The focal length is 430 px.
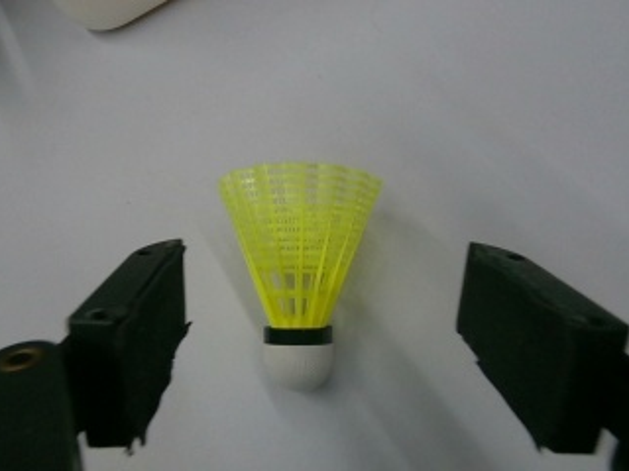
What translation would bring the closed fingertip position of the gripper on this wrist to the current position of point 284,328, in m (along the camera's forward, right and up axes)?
(0.045, -0.011, -0.028)

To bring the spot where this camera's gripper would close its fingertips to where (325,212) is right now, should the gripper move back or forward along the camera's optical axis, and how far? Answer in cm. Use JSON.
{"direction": "forward", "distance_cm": 4.5}

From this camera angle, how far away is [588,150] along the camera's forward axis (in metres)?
0.197

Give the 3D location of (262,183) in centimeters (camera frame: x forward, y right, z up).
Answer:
(15.6, -1.9, 1.9)

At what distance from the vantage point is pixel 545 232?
0.183 meters

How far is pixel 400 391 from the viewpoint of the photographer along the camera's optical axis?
164 mm

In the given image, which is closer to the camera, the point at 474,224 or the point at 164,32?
the point at 474,224

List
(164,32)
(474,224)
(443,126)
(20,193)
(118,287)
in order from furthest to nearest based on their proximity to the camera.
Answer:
(164,32) > (20,193) > (443,126) > (474,224) > (118,287)

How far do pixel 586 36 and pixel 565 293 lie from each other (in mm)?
208

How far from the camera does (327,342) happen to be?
0.161 meters

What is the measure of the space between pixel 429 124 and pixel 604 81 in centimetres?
8.3

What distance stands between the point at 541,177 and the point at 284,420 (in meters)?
0.150

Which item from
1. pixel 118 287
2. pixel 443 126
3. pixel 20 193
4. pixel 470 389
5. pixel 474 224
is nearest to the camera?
pixel 118 287

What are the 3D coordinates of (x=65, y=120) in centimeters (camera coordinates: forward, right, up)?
(25.4, -15.5, 7.2)

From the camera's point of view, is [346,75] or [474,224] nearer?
[474,224]

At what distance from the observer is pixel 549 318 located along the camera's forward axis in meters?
0.072

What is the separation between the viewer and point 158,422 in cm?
17.1

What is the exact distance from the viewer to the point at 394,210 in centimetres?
19.7

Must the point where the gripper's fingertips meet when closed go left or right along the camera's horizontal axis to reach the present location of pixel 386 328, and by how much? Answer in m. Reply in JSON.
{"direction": "right", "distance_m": 0.029}

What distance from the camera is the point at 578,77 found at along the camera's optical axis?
0.216 meters

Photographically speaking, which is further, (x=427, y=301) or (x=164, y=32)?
(x=164, y=32)

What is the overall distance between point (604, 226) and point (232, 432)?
0.170 meters

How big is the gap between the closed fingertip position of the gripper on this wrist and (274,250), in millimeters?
48

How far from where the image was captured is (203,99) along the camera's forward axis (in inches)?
9.63

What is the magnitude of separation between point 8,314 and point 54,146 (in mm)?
104

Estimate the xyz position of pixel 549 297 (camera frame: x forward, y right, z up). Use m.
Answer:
(0.076, 0.040, -0.011)

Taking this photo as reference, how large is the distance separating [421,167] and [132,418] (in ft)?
0.560
